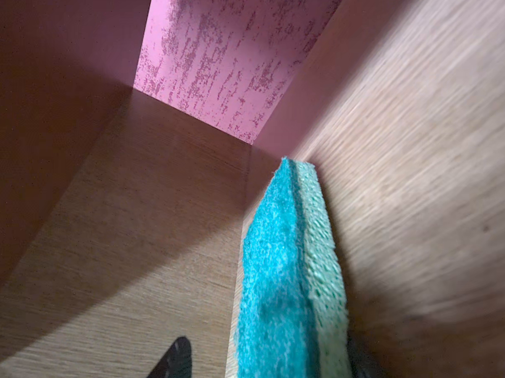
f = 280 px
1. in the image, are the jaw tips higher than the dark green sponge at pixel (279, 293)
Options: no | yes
no
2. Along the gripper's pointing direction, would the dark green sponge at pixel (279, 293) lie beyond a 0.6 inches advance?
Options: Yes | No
Yes
